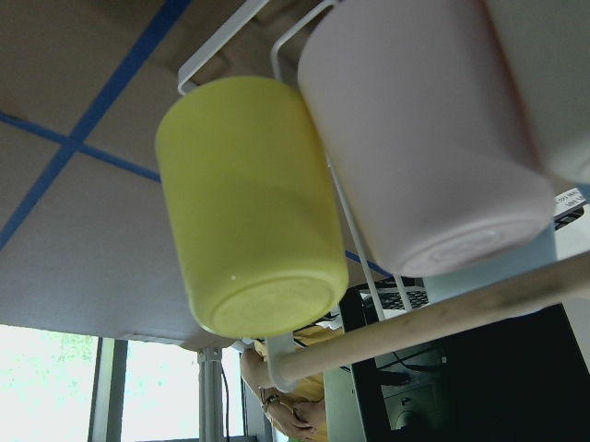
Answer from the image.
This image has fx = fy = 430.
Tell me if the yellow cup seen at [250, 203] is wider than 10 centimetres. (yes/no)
no
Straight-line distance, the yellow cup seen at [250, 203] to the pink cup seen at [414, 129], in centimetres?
5.7 centimetres
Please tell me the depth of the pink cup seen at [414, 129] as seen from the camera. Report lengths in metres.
0.118 metres
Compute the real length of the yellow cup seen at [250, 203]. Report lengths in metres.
0.103 metres
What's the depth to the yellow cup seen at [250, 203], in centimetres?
14.1 centimetres
